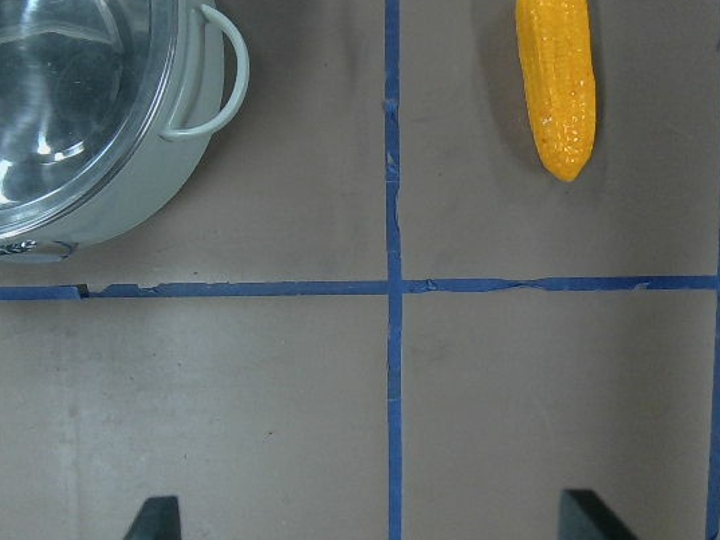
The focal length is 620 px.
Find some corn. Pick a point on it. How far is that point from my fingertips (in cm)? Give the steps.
Where the fingertips would meet: pixel (366, 511), depth ≈ 16.0 cm
Corn: pixel (553, 27), depth ≈ 40.2 cm
Forward = object depth − fingertip depth = 40.2 − 16.0 = 24.2 cm
Right of the fingertips ≈ 13.8 cm
Down from the fingertips ≈ -22.4 cm
Distance = √(forward² + right² + down²) = √(24.2² + 13.8² + (-22.4)²) = 35.7 cm
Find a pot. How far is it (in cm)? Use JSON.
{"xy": [55, 109], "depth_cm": 39.7}
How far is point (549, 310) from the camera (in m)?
0.453
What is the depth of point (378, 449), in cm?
46.6
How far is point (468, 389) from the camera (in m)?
0.460
